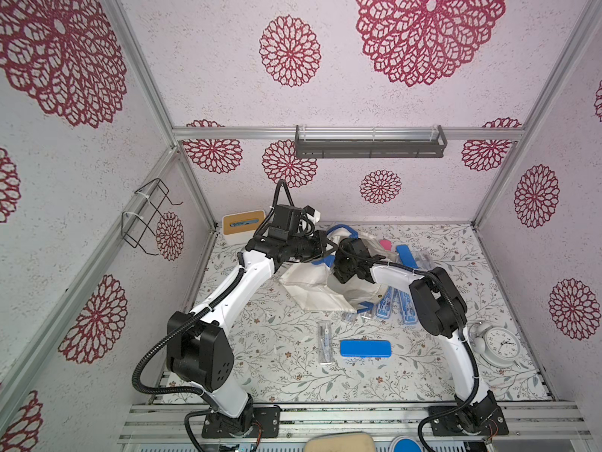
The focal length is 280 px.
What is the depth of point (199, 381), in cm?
46.0
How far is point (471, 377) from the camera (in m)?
0.64
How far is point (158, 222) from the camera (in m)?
0.91
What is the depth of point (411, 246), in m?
1.16
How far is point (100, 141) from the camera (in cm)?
67.6
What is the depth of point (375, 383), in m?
0.82
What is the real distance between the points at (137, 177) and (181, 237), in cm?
28.8
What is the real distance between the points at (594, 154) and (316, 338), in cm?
92.3
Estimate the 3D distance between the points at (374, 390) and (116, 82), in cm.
108.6
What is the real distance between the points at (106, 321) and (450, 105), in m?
1.16
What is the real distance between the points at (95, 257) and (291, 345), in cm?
56.6
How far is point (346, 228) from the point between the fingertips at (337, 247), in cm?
8.1
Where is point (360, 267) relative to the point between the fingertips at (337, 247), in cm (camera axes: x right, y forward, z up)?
6.9, 1.1, -6.0
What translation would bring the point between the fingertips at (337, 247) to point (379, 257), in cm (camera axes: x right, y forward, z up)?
12.4, 0.2, -3.0
